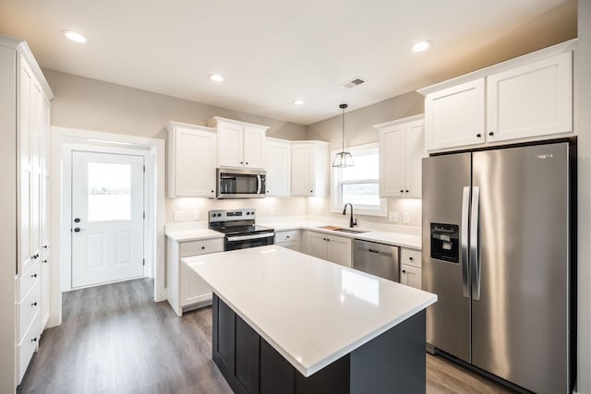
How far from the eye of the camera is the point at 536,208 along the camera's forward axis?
183cm

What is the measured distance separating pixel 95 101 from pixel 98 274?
2.64 meters

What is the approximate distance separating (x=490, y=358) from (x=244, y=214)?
10.7 feet

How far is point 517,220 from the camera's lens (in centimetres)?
190

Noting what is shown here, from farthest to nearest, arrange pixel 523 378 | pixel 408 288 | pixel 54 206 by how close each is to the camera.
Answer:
pixel 54 206 → pixel 523 378 → pixel 408 288

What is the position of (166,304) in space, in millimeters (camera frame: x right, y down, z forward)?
(-1659, 1392, 3477)

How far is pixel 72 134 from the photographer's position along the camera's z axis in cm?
296

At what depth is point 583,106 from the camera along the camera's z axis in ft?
5.71

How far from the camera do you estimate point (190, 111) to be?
3.79 m

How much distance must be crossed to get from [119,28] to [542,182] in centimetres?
331

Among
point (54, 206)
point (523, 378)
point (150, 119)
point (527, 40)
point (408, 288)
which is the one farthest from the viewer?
point (150, 119)

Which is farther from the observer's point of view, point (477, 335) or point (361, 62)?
point (361, 62)

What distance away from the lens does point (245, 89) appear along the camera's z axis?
338 centimetres

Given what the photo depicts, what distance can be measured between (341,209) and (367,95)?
1.78 metres

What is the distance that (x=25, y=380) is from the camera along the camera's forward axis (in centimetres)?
206

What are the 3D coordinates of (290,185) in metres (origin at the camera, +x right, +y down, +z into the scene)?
(-0.08, -0.18, 4.50)

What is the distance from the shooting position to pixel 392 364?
1.29m

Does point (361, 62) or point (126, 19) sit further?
point (361, 62)

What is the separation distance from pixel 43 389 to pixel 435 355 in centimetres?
313

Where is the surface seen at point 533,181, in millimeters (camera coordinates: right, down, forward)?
(1619, -107, 1837)

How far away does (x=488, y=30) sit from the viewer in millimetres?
2154

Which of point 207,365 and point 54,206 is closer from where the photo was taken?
point 207,365

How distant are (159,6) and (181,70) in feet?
3.33
